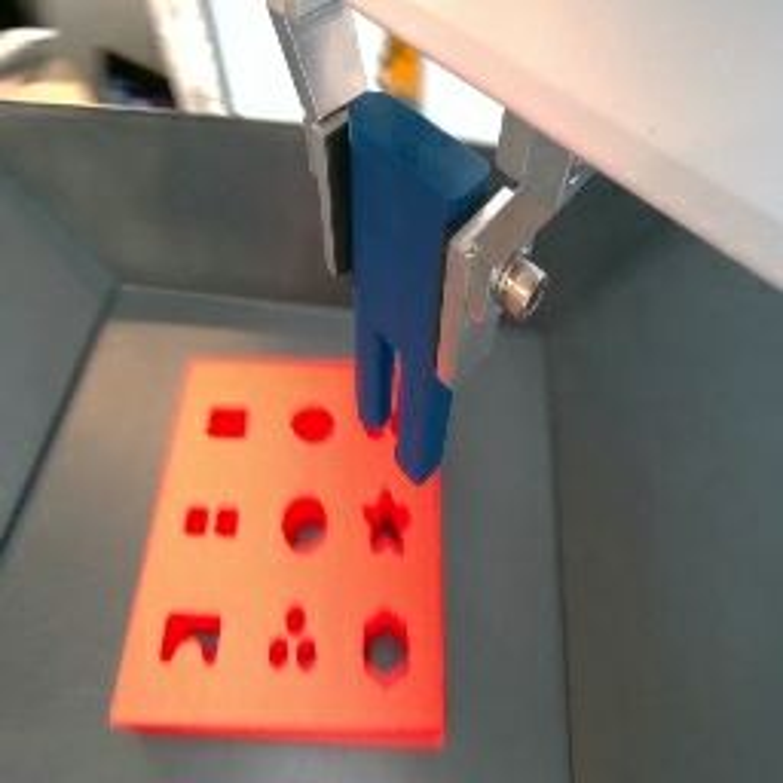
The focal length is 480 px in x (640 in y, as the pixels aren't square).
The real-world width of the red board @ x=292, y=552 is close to 23.0 centimetres.
